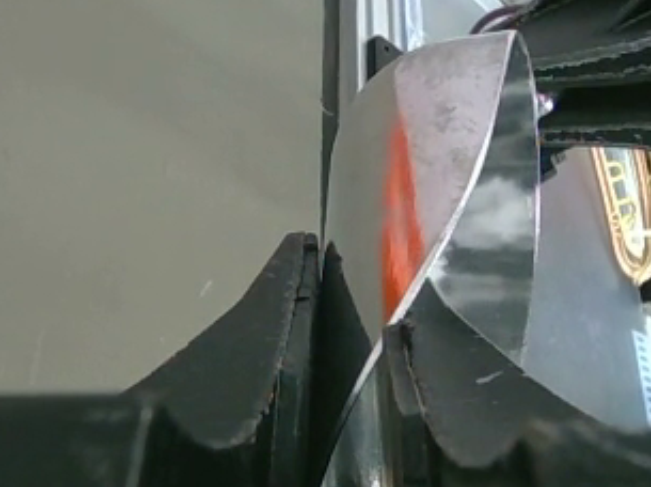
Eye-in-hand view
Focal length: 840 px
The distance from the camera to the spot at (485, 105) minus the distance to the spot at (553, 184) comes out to -28.6 inches.
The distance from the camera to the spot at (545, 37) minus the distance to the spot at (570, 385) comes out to -22.3 inches.
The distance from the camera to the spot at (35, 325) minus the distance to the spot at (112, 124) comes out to -2.4 inches.
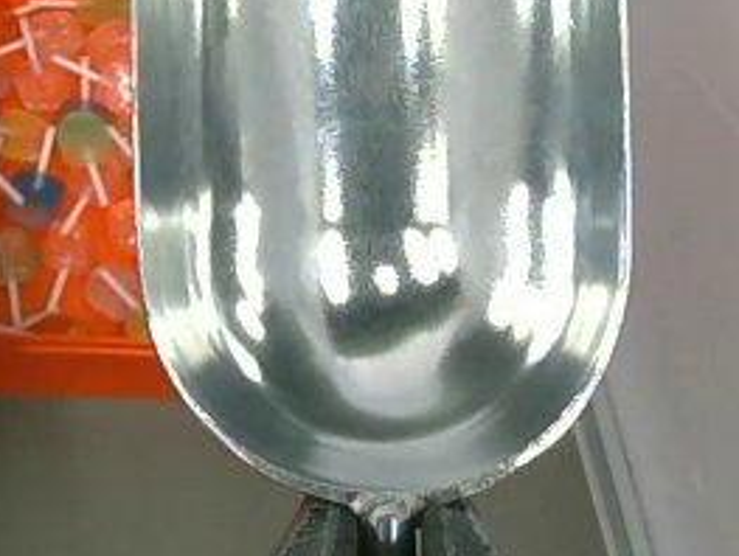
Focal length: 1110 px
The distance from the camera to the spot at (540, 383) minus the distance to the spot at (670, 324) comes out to -13.8 inches.
